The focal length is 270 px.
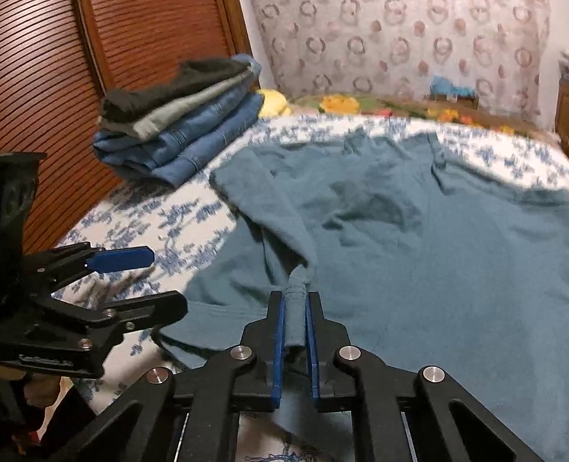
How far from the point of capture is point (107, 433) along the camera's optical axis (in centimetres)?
4.5

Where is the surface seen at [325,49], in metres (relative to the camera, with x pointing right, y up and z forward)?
(0.294, 1.361, 1.751)

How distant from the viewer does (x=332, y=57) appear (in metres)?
1.771

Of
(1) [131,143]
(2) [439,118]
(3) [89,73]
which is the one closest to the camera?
(1) [131,143]

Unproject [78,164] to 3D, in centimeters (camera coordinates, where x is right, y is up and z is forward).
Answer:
(-60.8, 19.8, 64.1)

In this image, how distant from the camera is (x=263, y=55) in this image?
1.988 metres

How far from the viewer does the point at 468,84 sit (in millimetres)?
1403

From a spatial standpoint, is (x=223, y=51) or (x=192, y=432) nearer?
(x=192, y=432)

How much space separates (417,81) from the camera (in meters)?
1.593

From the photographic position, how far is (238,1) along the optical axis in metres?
1.555

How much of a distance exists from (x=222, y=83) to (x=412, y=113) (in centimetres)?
95.8

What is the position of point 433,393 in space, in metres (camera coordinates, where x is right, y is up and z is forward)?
(0.040, -0.044, 0.058)

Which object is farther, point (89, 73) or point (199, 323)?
point (89, 73)

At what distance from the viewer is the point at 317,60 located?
1836 mm

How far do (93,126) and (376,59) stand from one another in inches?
71.14

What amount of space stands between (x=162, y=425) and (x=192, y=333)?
0.097 m

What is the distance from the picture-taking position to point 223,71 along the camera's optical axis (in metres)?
0.394

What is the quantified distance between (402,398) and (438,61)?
6.821ft

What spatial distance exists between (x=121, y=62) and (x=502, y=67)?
6.899 ft

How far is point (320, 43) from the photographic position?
5.699 ft

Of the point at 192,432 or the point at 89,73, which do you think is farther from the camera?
the point at 89,73

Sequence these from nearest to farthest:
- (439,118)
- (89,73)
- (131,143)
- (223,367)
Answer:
(223,367)
(131,143)
(89,73)
(439,118)

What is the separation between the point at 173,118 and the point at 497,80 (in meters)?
2.015
